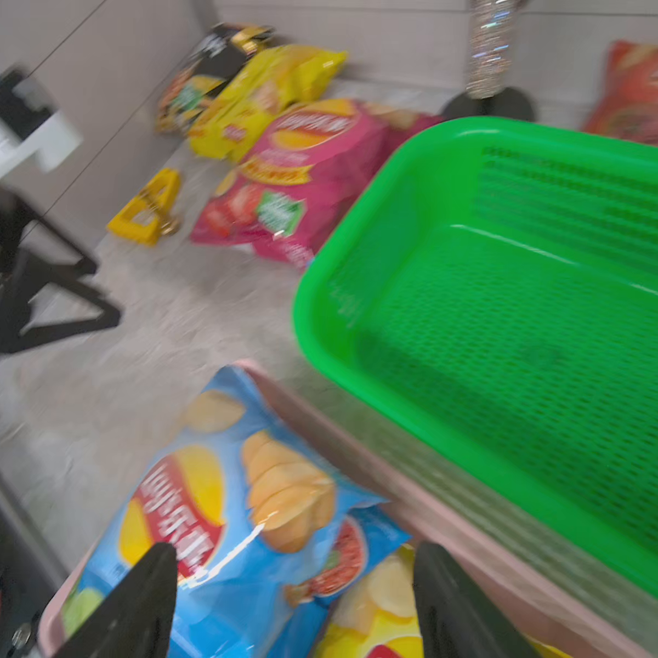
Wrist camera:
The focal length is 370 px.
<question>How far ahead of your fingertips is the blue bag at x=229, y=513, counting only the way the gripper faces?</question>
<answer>8.4 cm along the approach axis.</answer>
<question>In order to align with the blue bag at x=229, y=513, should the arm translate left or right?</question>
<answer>Hmm, left.</answer>
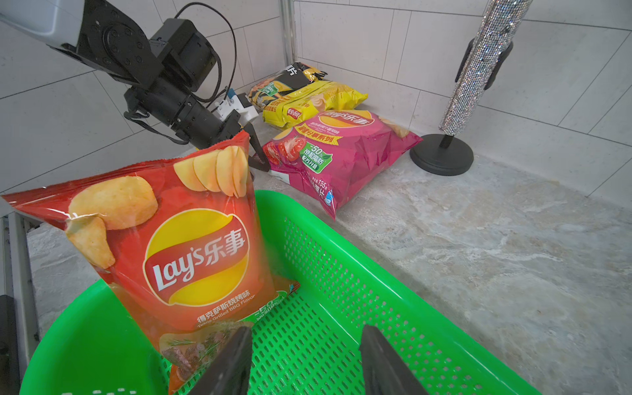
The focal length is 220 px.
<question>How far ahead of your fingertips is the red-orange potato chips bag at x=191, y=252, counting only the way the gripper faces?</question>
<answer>8.7 cm along the approach axis.</answer>
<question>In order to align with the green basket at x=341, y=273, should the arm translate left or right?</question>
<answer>Hmm, right.</answer>
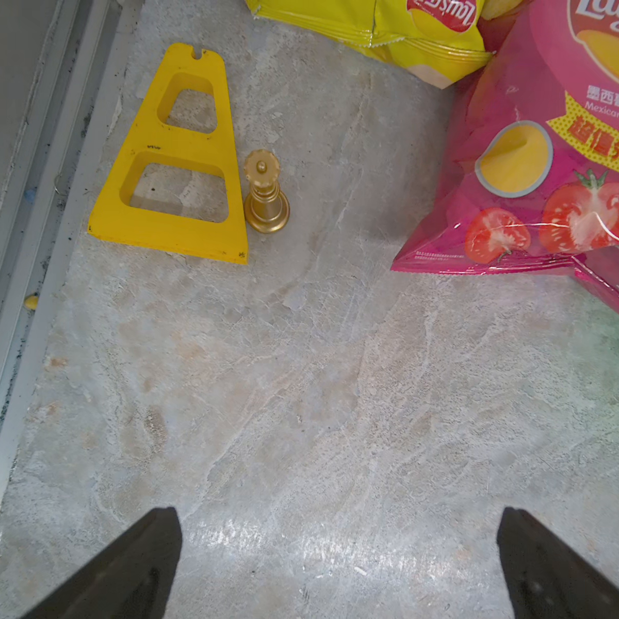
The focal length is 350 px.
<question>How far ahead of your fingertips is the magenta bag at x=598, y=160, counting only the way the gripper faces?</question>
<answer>14.3 cm along the approach axis.</answer>
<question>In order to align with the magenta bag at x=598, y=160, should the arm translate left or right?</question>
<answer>Hmm, right.</answer>
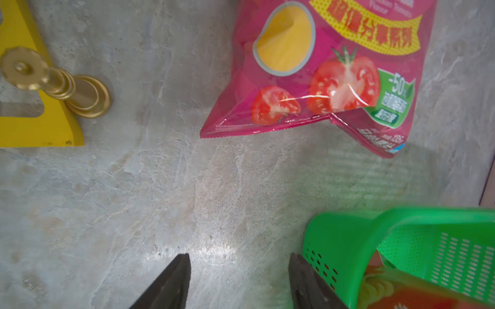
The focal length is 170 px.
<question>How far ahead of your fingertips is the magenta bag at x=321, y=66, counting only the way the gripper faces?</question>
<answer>6.6 cm along the approach axis.</answer>
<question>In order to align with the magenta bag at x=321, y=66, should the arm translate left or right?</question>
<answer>Hmm, right.</answer>
